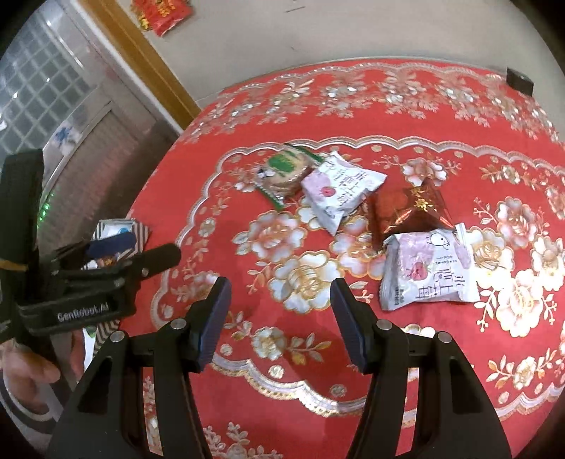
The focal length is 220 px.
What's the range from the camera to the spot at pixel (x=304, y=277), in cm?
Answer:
17.8 cm
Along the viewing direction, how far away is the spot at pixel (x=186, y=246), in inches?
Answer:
10.0 in
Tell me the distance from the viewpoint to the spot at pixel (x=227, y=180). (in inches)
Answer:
11.2 in
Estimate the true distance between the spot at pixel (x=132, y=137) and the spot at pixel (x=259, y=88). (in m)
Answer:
0.421 m
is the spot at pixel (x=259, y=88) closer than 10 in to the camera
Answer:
no
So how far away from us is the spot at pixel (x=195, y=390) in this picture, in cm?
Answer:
15.9 cm
